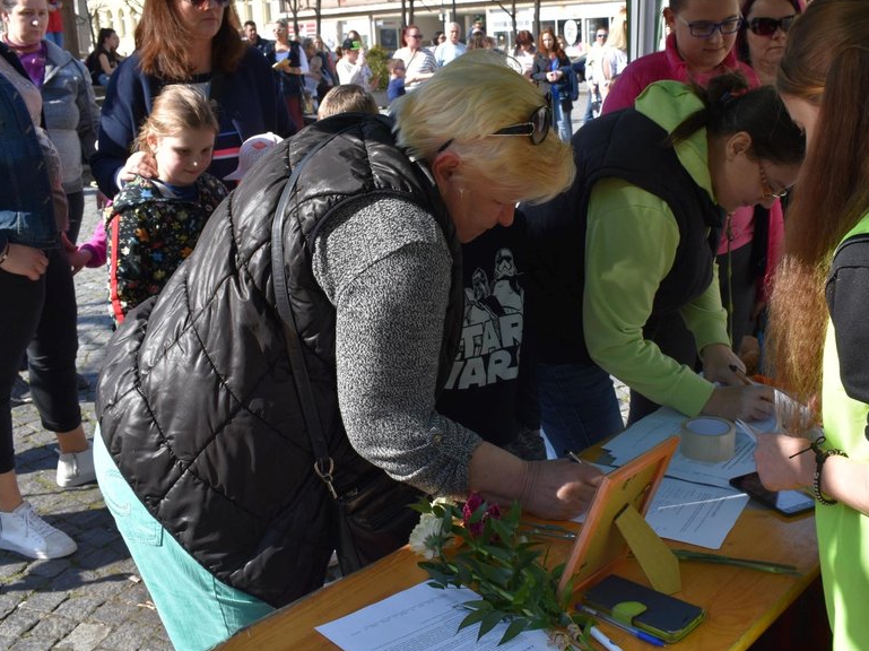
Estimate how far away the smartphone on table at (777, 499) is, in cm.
182.3
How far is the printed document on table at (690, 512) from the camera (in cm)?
179.2
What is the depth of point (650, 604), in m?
1.439
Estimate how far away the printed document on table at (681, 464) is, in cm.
207.0
